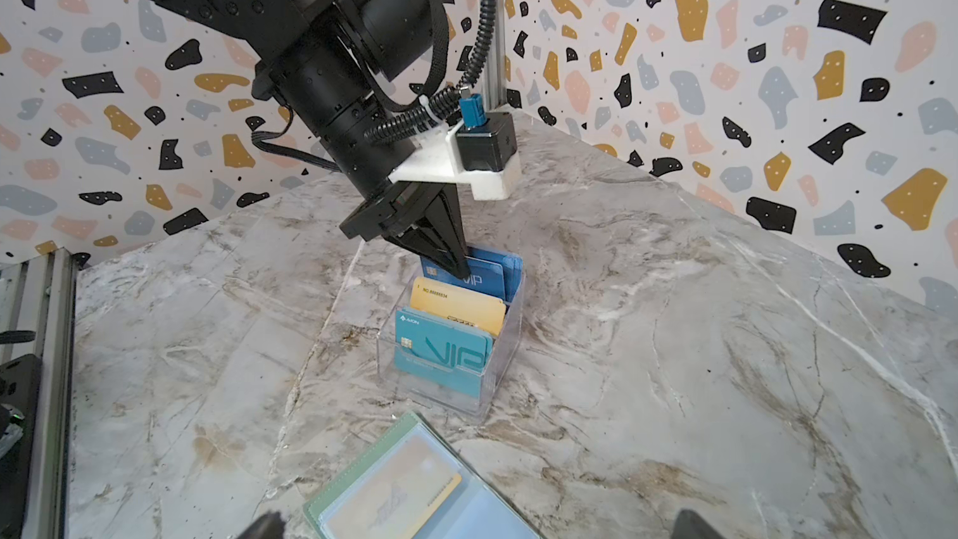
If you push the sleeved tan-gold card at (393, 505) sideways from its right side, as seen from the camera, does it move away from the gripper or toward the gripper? Away from the gripper
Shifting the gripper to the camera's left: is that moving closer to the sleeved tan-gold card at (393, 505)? Yes
